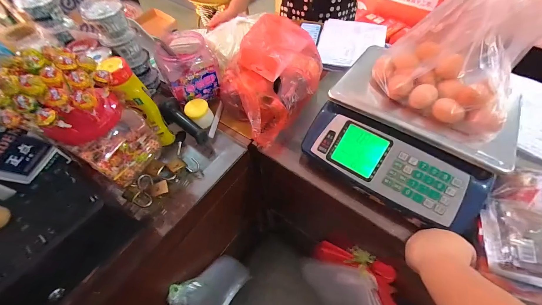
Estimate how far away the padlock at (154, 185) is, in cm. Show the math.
Endpoints: (136, 181), (169, 190)
Physical size ~ 7.5 cm
Size in pixels = sqrt((169 - 136)**2 + (190 - 181)**2) = 34 px
Focal length ~ 230 px
Distance = focal length * physical size / size in pixels = 230 * 7.5 / 34 = 50.7 cm
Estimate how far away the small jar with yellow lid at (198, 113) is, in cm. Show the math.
Endpoints: (186, 102), (211, 124)
Physical size ~ 8.6 cm
Size in pixels = sqrt((211 - 186)**2 + (124 - 102)**2) = 33 px
Distance = focal length * physical size / size in pixels = 230 * 8.6 / 33 = 59.9 cm
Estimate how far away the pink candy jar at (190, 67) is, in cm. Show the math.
Endpoints: (184, 30), (184, 104)
Physical size ~ 19.5 cm
Size in pixels = 104 - 30 = 74 px
Distance = focal length * physical size / size in pixels = 230 * 19.5 / 74 = 60.6 cm
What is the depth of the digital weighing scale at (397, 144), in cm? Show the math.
Endpoints: (338, 80), (512, 171)
Physical size ~ 40.7 cm
Size in pixels = sqrt((512 - 338)**2 + (171 - 80)**2) = 196 px
Distance = focal length * physical size / size in pixels = 230 * 40.7 / 196 = 47.8 cm
